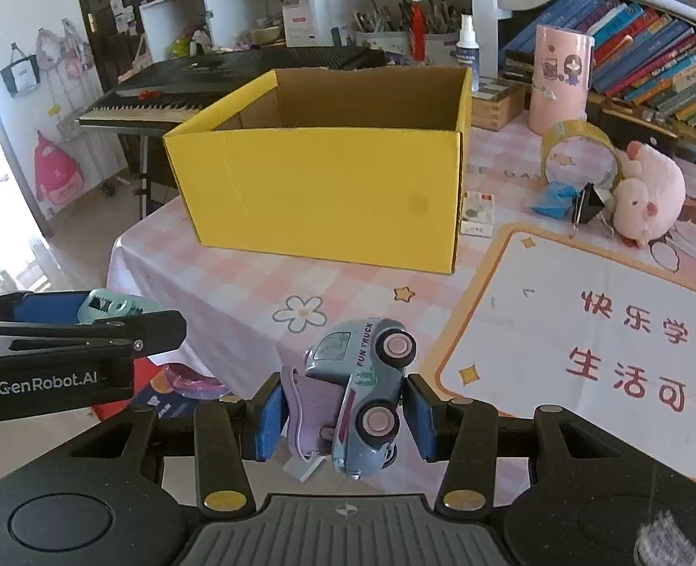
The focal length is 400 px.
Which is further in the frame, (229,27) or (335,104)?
(229,27)

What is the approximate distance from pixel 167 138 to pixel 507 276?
296 mm

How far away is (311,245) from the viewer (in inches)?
12.95

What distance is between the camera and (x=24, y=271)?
1763 mm

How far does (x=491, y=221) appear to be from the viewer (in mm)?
334

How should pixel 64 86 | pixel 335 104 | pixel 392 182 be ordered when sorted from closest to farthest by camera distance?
1. pixel 392 182
2. pixel 335 104
3. pixel 64 86

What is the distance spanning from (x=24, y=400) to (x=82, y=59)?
8.548 feet

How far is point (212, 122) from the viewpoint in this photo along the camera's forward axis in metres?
0.35

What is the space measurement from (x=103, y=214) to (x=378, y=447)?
2453 mm

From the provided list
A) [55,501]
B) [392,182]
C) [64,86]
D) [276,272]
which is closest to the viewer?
[55,501]

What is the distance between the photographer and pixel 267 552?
45 millimetres

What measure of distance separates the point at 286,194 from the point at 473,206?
169mm

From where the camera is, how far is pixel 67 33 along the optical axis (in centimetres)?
159.2

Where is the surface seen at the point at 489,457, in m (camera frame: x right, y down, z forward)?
(0.027, 0.033, 0.068)

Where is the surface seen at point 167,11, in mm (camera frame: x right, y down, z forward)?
(-641, -971, 1108)

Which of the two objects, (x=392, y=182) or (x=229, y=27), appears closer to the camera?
(x=392, y=182)

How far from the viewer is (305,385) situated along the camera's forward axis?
125 mm

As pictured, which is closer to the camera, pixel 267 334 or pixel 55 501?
pixel 55 501

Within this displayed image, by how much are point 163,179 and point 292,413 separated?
2.16 metres

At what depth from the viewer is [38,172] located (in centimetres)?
180.5

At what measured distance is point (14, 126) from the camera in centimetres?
158.1

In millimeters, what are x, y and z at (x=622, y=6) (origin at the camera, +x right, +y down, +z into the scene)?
(457, -460, 438)

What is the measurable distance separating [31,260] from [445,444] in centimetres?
254.2
